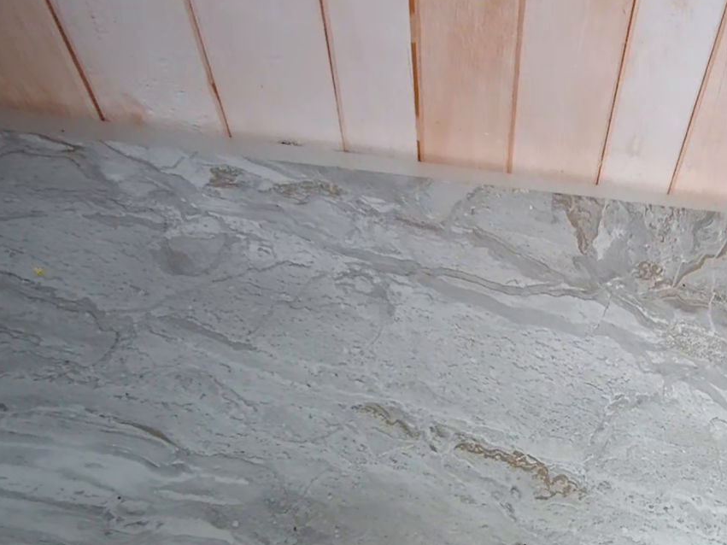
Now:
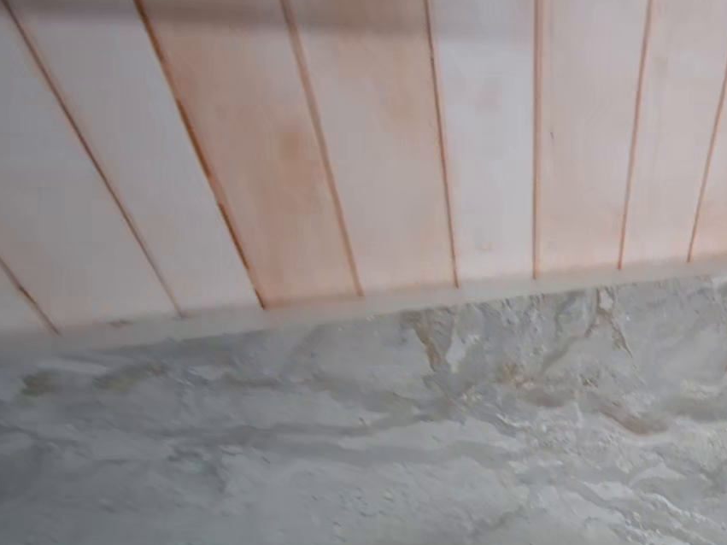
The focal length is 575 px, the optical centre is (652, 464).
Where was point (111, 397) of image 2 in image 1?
[290, 206]
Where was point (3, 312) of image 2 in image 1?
[191, 104]
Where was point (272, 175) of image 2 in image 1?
[470, 27]
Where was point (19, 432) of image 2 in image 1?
[208, 217]
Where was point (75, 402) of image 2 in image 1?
[258, 202]
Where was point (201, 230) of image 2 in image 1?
[390, 66]
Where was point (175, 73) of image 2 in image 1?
out of view
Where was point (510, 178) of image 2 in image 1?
[678, 86]
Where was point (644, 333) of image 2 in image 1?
out of view
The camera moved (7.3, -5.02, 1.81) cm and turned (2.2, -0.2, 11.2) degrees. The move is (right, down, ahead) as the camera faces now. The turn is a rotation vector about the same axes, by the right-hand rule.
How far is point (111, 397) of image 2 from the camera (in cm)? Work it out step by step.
In image 1: (290, 206)
Lens distortion: small, but non-square pixels can throw off triangulation
Estimated depth ~ 32.9 cm
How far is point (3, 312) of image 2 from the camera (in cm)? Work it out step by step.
In image 1: (191, 104)
Lens distortion: small, but non-square pixels can throw off triangulation
Estimated depth ~ 34.8 cm
